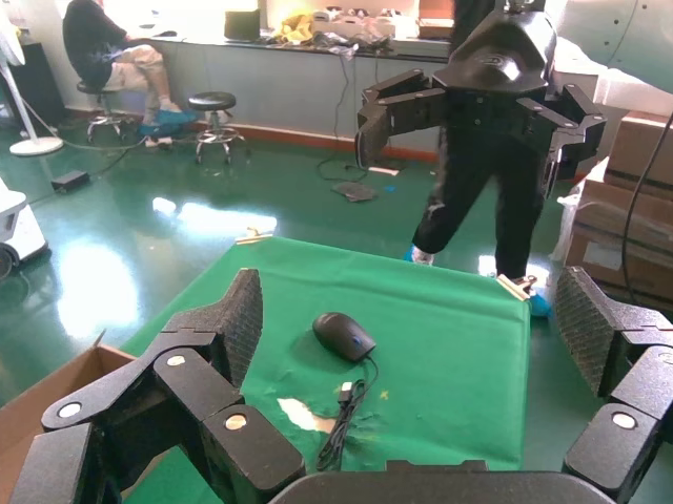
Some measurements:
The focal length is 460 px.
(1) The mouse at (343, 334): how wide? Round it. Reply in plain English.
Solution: Something like 0.06m.
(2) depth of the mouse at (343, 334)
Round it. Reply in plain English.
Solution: Looks like 0.71m.
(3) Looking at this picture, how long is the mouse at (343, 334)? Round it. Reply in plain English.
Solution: close to 0.10m
